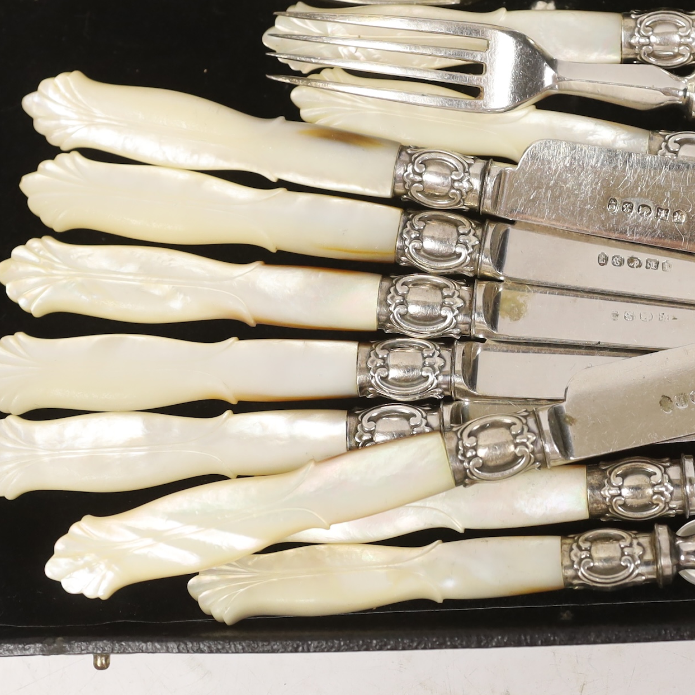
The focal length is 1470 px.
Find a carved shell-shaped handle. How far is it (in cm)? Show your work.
Position in the image: (244, 514)
Opposite edges: (45, 571), (449, 459)
Size in the image = √((449 − 45)² + (571 − 459)²) = 419 px
True size ≈ 7.8 cm
Distance = focal length × true size ÷ size in the image = 1470 × 7.8 ÷ 419 = 27.4 cm
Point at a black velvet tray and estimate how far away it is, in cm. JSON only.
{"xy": [215, 55], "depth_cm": 30.8}
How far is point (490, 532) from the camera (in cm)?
29.4
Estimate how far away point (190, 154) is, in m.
0.288
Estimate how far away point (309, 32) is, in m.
0.289
